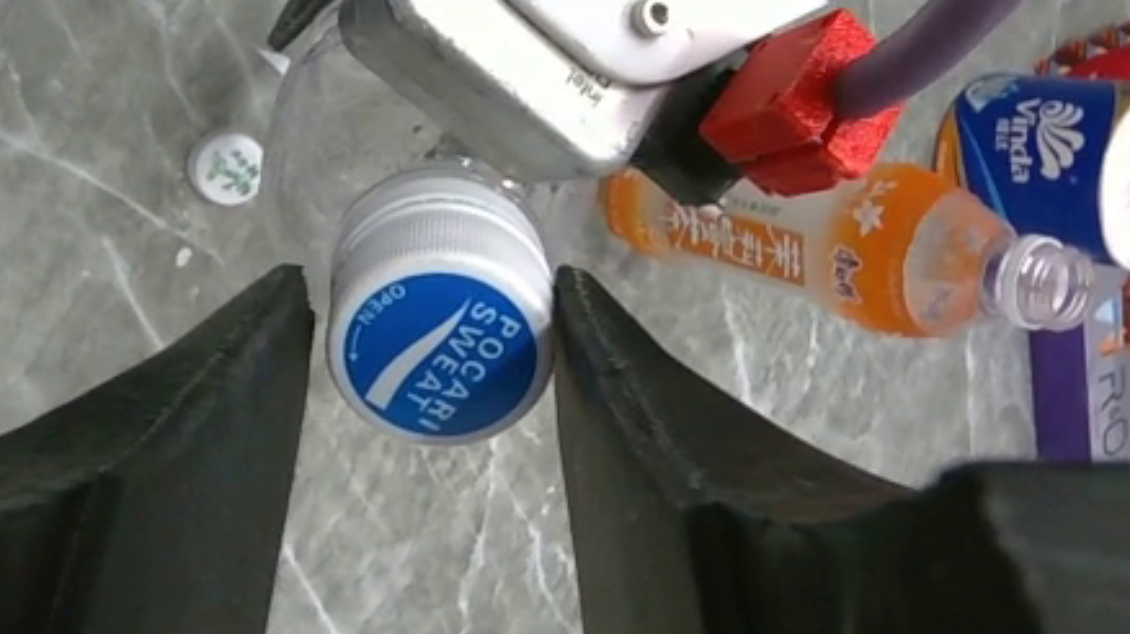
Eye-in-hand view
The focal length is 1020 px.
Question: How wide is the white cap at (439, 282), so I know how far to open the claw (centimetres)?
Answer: The white cap at (439, 282): about 2.8 cm.

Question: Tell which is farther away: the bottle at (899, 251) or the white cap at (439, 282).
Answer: The bottle sits farther back.

